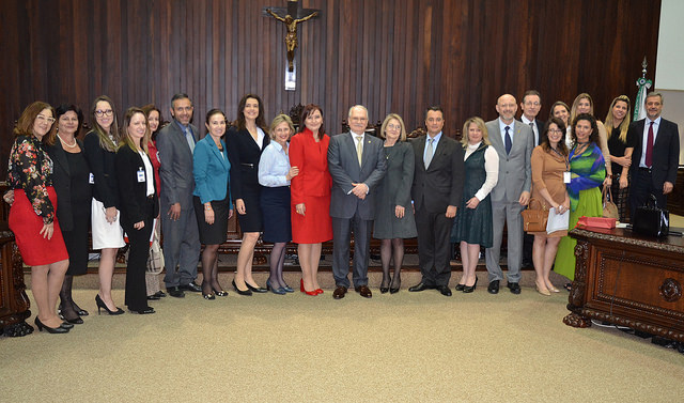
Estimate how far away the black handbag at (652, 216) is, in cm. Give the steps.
Endpoints: (650, 194), (650, 237)
True size ≈ 28.1 cm
Size in the image = 237 - 194 = 43 px
Focal length ≈ 560 px
Distance from the camera = focal length × true size / size in the image = 560 × 28.1 / 43 = 366.0 cm
